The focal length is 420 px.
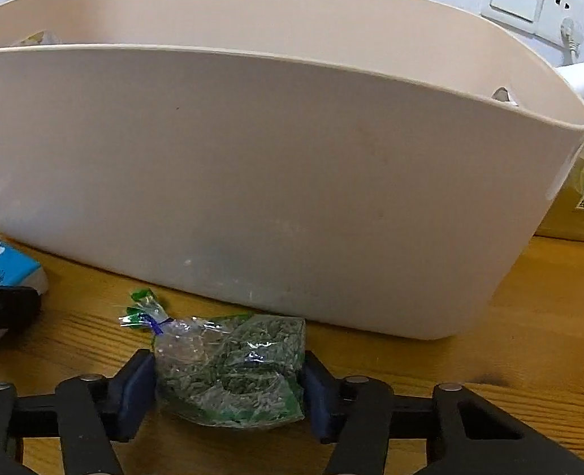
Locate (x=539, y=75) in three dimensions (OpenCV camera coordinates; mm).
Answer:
(122, -78, 168)

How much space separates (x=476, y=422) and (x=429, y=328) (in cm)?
9.1

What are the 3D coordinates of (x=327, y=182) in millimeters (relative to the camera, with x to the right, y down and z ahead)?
(10, -16, 122)

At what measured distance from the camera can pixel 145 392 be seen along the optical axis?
0.11 metres

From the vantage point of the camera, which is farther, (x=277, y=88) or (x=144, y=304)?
(x=144, y=304)

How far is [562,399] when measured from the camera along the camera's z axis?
0.17 meters

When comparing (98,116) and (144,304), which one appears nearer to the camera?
(98,116)

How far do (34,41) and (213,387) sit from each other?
24.9cm

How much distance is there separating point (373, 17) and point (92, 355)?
265 millimetres

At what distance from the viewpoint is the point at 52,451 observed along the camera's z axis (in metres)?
0.12

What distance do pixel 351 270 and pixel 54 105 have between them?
0.378 ft

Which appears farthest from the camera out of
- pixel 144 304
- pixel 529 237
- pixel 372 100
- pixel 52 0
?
pixel 52 0

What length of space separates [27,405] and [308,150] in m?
0.10

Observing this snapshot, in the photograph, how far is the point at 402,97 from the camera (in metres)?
0.10

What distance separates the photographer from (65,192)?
0.480 ft

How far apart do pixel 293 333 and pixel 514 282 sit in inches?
6.46

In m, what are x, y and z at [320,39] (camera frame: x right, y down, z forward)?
(0.024, -0.139, 0.277)

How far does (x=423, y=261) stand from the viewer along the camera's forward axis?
0.460 feet

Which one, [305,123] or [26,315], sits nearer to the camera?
[305,123]

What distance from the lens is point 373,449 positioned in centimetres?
6.8

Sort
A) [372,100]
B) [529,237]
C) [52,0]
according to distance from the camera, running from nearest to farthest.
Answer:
1. [372,100]
2. [529,237]
3. [52,0]

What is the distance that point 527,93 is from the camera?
180mm

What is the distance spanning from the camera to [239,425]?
0.366ft
